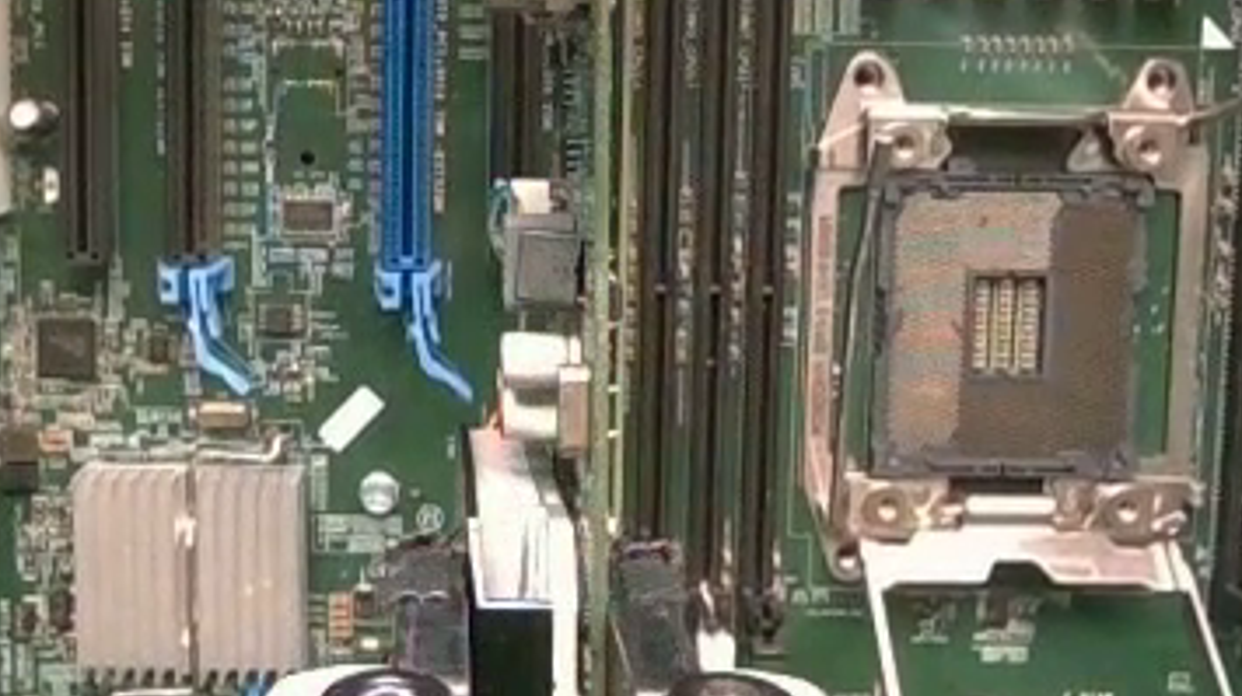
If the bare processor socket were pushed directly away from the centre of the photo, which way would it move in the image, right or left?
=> right
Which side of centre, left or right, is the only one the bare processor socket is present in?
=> right
